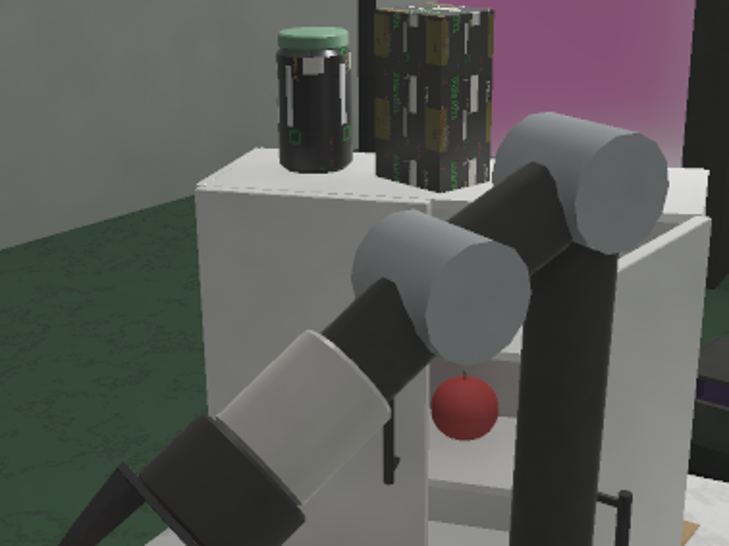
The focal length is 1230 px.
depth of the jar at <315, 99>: 48 inches
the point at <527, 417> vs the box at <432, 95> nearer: The point at <527, 417>
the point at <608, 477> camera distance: 39 inches
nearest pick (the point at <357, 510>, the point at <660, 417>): The point at <660, 417>
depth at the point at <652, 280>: 39 inches
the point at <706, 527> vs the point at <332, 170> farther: The point at <706, 527>
